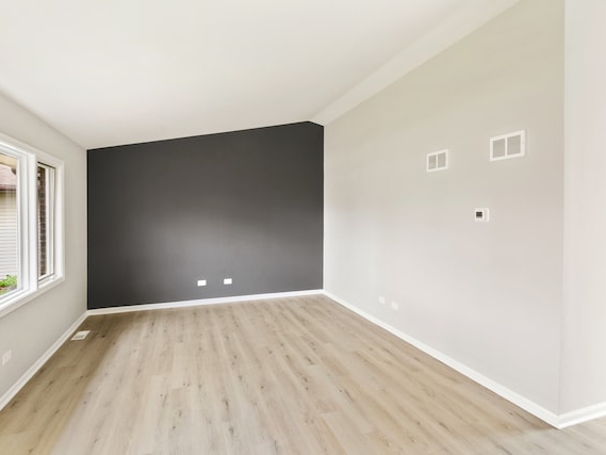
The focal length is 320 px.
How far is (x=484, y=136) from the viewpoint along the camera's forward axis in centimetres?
275

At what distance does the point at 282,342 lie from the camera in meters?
3.75

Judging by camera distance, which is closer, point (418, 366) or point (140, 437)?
point (140, 437)

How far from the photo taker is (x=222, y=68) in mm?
2794

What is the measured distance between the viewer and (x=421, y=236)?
3.51m

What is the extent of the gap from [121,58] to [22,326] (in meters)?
2.43

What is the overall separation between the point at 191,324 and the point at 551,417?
12.8ft

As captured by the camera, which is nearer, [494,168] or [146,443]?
[146,443]

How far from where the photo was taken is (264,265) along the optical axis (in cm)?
574

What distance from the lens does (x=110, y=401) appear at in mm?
2526

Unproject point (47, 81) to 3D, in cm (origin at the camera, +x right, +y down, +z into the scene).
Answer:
(-189, -108, 235)

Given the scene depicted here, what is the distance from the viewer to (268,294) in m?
5.78

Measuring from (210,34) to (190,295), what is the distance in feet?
13.7

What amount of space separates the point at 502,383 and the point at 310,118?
15.5 feet

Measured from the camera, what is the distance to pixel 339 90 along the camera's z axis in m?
4.16

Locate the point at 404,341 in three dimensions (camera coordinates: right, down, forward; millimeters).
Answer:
(1175, 1324, 3737)

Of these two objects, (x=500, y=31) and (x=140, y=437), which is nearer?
(x=140, y=437)

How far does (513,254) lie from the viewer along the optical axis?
2.50 metres

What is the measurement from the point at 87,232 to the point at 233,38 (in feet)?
13.1

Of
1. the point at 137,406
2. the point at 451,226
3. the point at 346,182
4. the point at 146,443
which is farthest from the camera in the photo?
the point at 346,182

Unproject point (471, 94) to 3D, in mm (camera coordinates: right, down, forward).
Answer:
(1494, -1183, 2860)

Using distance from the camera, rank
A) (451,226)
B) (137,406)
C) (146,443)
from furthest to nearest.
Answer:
1. (451,226)
2. (137,406)
3. (146,443)

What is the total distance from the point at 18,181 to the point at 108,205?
198cm
